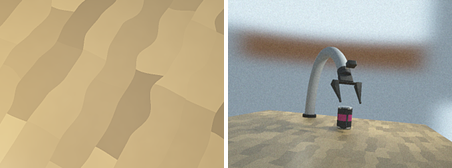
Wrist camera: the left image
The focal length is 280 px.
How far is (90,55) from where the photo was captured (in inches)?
14.75

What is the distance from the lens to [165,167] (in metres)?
0.312

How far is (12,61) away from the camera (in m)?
0.355

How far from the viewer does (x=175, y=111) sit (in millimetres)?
349

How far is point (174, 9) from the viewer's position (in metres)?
0.434

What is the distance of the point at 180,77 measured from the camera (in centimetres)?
37.5

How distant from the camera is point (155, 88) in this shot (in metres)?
0.362

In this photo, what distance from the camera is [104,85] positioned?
355 mm
